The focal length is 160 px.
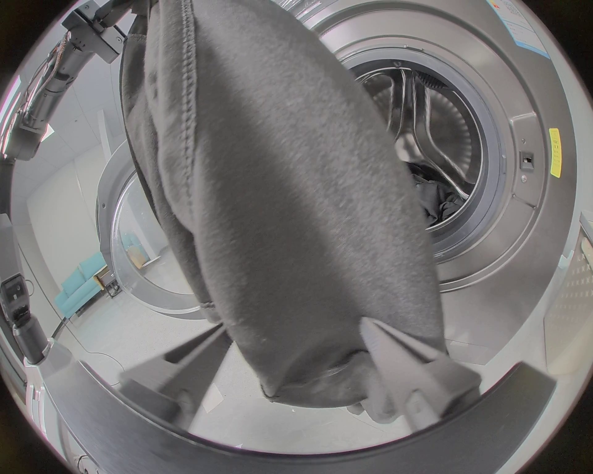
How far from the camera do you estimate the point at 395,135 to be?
34.9cm

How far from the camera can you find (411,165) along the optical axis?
1.193 feet

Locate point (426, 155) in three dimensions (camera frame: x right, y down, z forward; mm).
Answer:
(342, -215, 321)

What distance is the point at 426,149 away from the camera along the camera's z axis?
31.5cm

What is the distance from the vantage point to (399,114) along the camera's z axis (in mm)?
315

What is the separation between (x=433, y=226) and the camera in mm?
240

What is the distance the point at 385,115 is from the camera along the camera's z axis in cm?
34.6

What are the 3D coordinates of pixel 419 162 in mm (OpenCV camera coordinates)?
(336, -204, 346)

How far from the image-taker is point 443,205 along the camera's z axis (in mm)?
261

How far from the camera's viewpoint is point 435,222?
26.7cm

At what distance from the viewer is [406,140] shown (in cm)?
33.8
